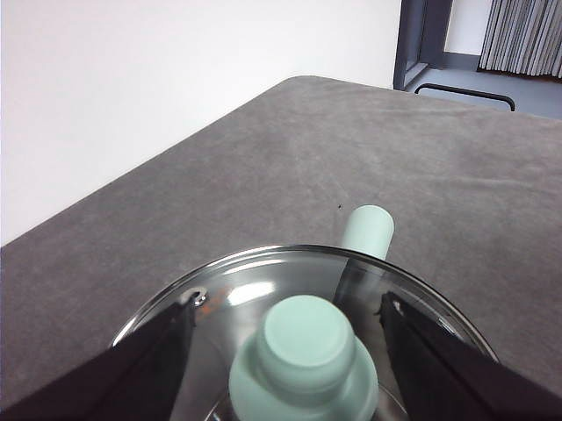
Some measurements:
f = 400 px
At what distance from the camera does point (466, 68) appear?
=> 3.044 m.
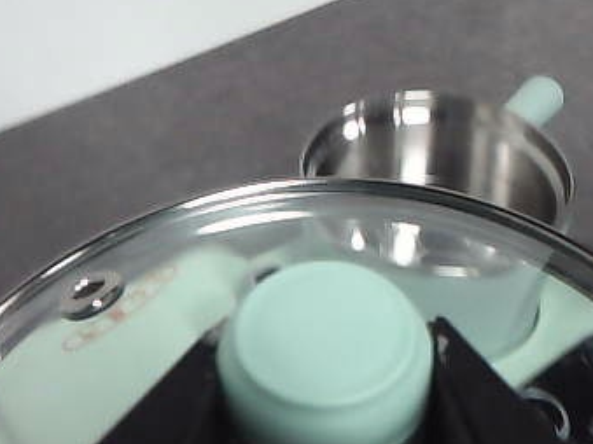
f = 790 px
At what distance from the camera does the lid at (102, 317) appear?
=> 0.176 m.
